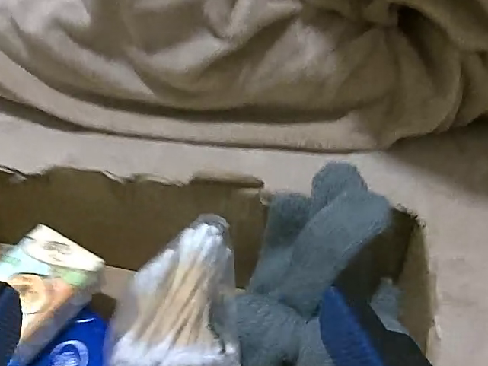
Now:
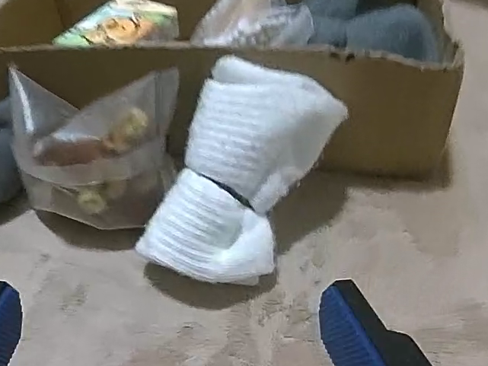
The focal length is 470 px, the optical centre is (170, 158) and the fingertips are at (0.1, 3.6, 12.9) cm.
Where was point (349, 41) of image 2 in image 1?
[302, 359]
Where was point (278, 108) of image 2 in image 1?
out of view
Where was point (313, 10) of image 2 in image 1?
[267, 289]
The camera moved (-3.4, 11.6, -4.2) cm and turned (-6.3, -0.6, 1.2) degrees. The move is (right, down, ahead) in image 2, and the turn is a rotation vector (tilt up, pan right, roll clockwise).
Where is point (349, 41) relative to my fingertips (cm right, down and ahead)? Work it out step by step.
In image 1: (302, 359)
Lens distortion: too large to triangulate
Depth by eye: about 21.3 cm
Right of the camera: about 8.8 cm
Down from the camera: about -5.7 cm
From the fingertips = (right, down, depth) - fingertips = (8.8, -5.7, 21.3) - (0.1, 3.6, 12.9) = (8.7, -9.3, 8.4) cm
If I closed now, would that point be between the fingertips? no
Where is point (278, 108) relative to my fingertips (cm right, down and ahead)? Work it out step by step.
In image 1: out of view, so can't triangulate
Depth by eye: about 16.1 cm
Right of the camera = (x - centre x) * depth / focal length = (278 - 170) * 16.1 / 470 = 3.7 cm
Down from the camera = (y - centre y) * depth / focal length = (108 - 158) * 16.1 / 470 = -1.7 cm
From the fingertips = (right, down, depth) - fingertips = (3.7, -1.7, 16.1) - (0.1, 3.6, 12.9) = (3.6, -5.3, 3.2) cm
If I closed now, would that point be between the fingertips? no
